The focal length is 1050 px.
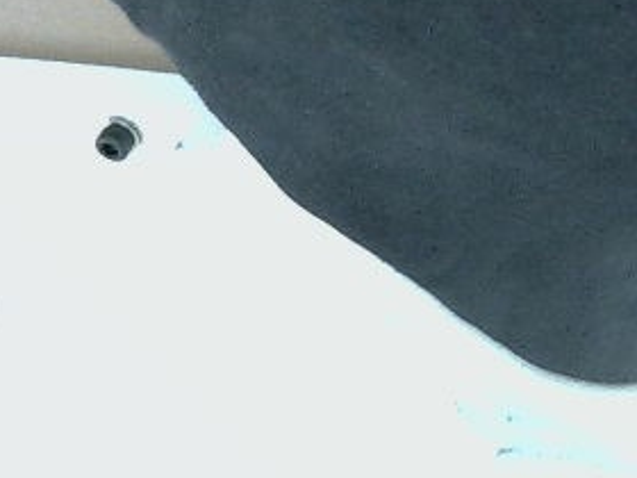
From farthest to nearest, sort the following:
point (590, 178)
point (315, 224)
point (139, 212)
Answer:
point (139, 212), point (315, 224), point (590, 178)

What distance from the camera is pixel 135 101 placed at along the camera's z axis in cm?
29.0

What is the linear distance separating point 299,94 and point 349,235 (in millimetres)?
44

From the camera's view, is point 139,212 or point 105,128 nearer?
point 105,128

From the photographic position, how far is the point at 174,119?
28.7cm

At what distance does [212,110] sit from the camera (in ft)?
0.870

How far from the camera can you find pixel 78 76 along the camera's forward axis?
0.294 metres

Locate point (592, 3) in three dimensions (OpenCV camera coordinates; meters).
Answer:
(0.054, -0.046, 0.207)

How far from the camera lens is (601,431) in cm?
31.7

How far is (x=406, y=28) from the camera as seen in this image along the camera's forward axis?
0.740 ft

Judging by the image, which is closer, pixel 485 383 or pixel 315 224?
pixel 315 224

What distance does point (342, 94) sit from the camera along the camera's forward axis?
244mm

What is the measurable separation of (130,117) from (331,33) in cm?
8.1

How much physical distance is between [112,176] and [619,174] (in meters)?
0.144

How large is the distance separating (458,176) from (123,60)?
0.335ft

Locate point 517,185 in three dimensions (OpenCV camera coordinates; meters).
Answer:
(0.046, -0.012, 0.245)

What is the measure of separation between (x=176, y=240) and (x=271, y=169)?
58 mm

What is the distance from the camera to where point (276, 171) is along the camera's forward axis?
27.0 centimetres

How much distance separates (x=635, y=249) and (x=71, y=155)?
6.25 inches

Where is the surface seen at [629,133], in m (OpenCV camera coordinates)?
(0.066, -0.023, 0.226)

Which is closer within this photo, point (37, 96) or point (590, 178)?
point (590, 178)

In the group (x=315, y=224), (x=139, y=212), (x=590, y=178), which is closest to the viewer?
(x=590, y=178)

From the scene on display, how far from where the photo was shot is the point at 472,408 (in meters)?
0.329
